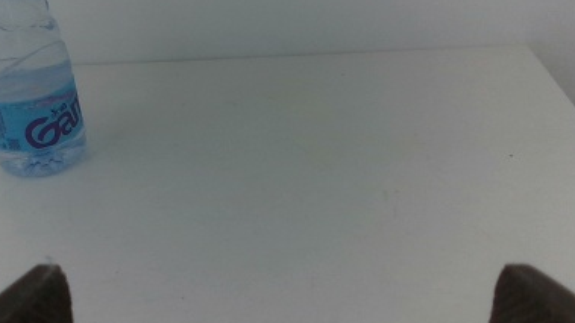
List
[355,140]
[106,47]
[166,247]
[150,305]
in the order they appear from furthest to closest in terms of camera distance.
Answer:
[106,47], [355,140], [166,247], [150,305]

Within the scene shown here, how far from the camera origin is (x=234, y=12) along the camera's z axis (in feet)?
2.050

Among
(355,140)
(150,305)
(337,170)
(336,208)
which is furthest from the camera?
(355,140)

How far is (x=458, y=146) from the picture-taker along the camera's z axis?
1.645ft

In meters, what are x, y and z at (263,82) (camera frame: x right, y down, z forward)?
(-0.021, -0.069, 0.598)

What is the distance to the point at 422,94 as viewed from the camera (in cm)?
57.3

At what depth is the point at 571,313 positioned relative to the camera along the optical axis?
9.9 centimetres

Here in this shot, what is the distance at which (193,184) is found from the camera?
0.464 metres

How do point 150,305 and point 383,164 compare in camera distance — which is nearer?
point 150,305

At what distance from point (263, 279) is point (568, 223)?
185 millimetres

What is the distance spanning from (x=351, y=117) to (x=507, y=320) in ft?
1.420

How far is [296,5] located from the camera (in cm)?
62.2

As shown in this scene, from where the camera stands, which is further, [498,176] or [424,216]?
[498,176]

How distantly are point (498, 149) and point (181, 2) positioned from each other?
30.7cm

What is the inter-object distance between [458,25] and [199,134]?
0.271 m

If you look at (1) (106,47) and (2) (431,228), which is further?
(1) (106,47)

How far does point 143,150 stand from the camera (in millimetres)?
501

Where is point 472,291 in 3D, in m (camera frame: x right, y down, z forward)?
(0.097, 0.068, 0.373)

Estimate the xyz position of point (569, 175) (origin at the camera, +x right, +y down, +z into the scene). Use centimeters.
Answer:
(18.4, 0.9, 46.6)

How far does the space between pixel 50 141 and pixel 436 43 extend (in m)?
0.364

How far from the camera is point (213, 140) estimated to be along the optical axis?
1.683ft

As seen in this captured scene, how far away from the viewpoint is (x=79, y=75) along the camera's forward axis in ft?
2.014

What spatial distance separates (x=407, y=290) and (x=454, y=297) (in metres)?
0.024
